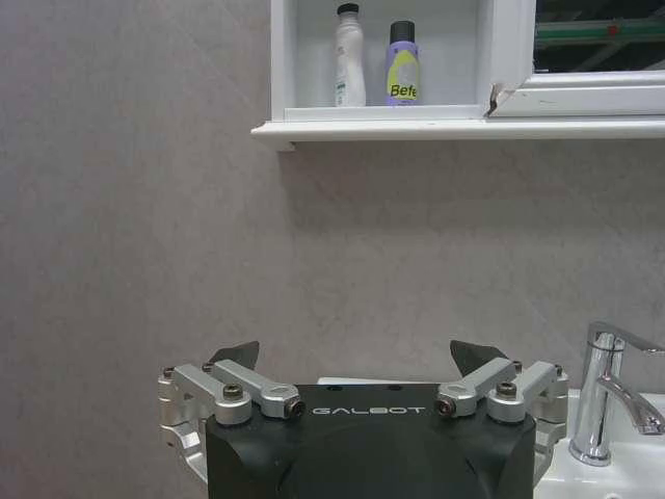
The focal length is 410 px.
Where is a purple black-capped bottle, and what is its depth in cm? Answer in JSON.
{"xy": [402, 67], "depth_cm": 55.1}
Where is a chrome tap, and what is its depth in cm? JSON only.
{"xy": [606, 345], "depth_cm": 52.3}
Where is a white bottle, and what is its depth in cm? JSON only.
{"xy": [349, 85], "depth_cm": 56.6}
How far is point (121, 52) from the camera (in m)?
0.665
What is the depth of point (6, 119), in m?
0.698
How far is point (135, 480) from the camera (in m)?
0.756
